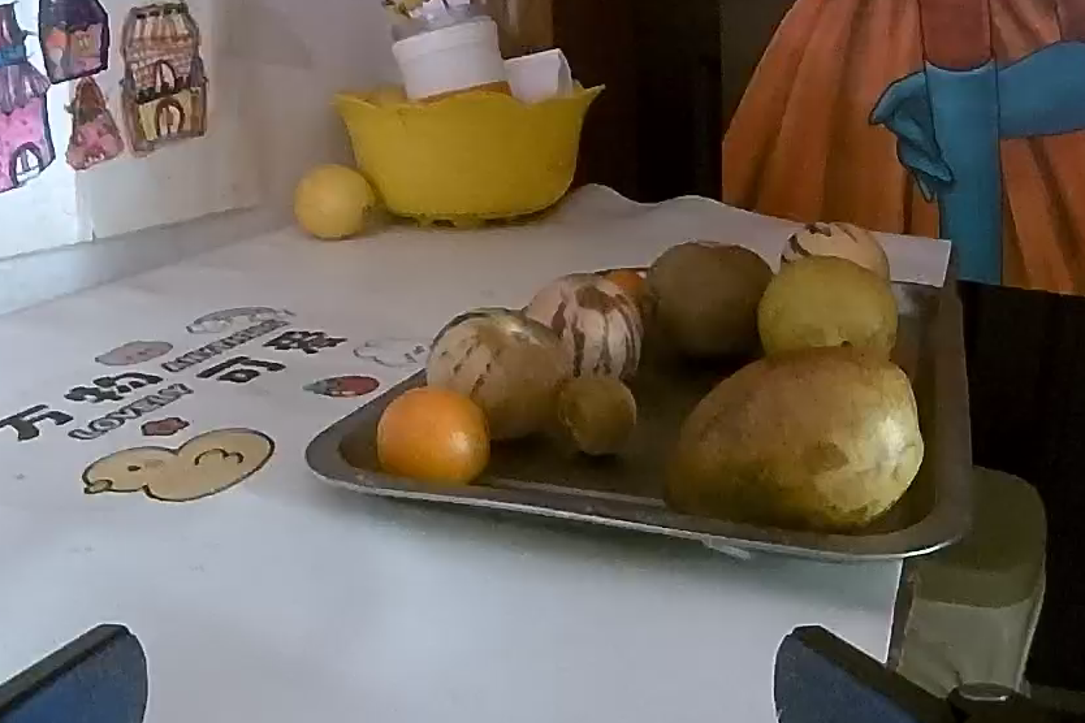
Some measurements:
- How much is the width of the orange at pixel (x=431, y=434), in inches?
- It's about 1.4 in across.
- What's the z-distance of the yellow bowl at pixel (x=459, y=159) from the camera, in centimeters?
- I'd estimate 68.5 cm.
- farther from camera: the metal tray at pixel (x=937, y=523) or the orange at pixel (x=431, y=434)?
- The orange, it's more distant.
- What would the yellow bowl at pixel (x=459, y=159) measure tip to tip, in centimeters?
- 16.6 cm end to end.
